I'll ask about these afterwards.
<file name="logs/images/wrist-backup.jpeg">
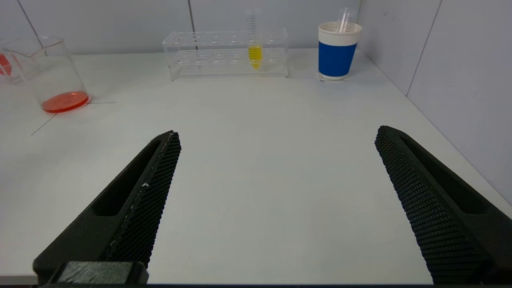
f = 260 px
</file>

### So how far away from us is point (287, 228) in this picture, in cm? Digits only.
24

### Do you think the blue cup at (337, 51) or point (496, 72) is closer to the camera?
point (496, 72)

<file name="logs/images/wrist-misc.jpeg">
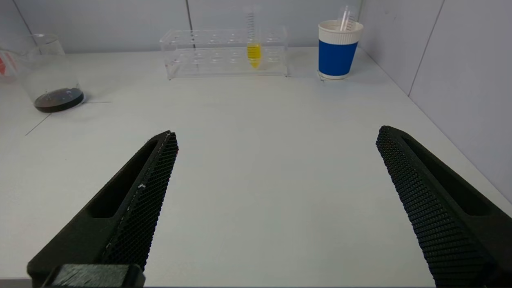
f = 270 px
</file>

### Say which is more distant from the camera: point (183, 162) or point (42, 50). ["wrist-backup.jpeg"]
point (42, 50)

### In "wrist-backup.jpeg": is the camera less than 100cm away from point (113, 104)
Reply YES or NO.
YES

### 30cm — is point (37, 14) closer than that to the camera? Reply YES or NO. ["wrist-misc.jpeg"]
NO

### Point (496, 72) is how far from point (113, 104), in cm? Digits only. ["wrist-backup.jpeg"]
53

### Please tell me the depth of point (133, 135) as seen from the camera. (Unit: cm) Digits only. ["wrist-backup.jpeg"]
37

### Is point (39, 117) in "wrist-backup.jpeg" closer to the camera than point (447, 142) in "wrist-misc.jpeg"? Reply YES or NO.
NO

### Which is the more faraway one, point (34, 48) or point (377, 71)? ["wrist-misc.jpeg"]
point (377, 71)

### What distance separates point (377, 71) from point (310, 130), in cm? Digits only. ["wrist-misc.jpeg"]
26

